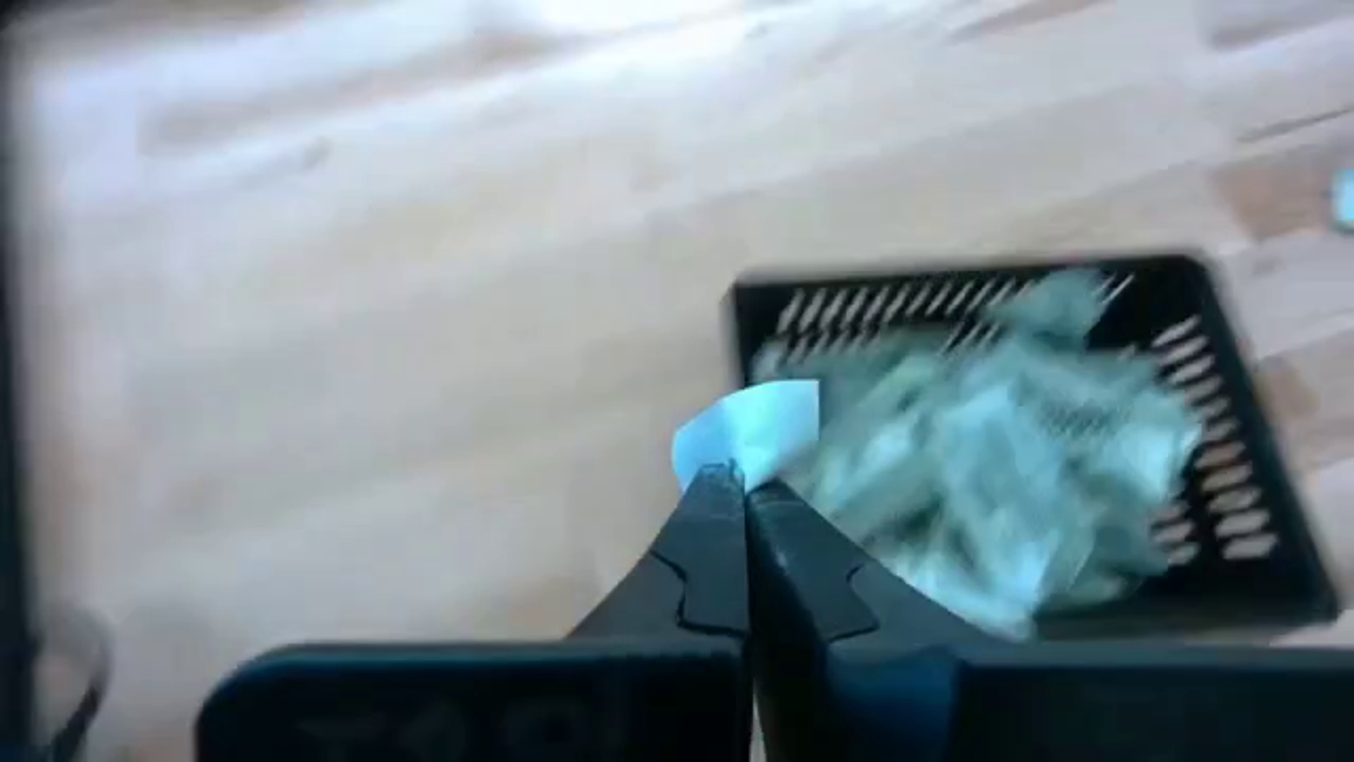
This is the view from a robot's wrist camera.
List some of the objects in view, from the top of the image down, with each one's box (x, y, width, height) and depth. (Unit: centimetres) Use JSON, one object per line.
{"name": "black plastic basket", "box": [730, 254, 609, 383], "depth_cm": 20.3}
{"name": "crumpled pale green tissue", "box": [753, 271, 449, 366], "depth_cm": 20.2}

